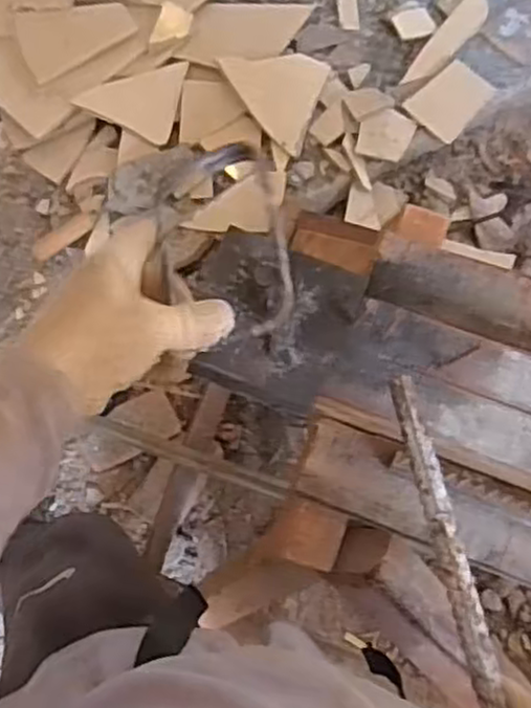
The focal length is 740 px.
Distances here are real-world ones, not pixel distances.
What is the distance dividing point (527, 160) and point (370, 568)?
113.5cm

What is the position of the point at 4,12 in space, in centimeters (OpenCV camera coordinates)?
(-46.6, -59.5, 137.8)

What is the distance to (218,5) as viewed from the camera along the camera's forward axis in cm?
144.6

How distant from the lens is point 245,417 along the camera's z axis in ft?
4.496

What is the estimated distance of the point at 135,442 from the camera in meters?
1.199

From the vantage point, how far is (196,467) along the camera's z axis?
111.0 cm

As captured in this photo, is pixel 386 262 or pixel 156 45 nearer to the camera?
pixel 386 262

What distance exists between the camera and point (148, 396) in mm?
1305

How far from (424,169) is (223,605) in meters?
0.988

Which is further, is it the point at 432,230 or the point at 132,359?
the point at 432,230

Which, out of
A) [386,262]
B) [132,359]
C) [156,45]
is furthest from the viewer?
[156,45]

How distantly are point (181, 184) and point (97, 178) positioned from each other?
14.9 centimetres

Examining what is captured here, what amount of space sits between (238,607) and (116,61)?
1.003 meters

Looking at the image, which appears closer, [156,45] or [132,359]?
[132,359]

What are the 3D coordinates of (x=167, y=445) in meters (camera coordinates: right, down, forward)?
(-0.157, 0.149, 1.155)

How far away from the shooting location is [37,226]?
133.9 cm

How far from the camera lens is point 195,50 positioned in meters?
1.387

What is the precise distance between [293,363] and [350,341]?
0.040 metres

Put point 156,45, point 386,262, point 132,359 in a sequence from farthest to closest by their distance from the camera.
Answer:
point 156,45 → point 386,262 → point 132,359

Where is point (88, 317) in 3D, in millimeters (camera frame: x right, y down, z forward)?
(-99, -18, 414)

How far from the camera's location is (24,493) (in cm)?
39.1

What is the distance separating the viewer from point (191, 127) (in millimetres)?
1371

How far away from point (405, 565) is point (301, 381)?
176 millimetres
